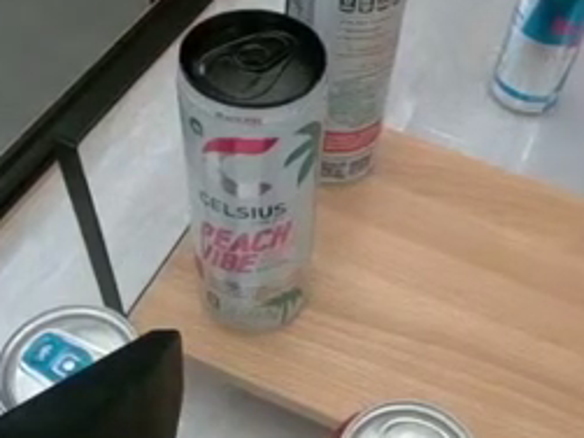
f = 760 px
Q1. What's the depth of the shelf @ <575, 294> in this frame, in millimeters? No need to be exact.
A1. 405 mm from the camera.

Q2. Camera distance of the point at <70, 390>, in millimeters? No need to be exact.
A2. Around 84 mm.

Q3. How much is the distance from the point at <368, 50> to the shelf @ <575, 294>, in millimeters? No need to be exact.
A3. 175 mm

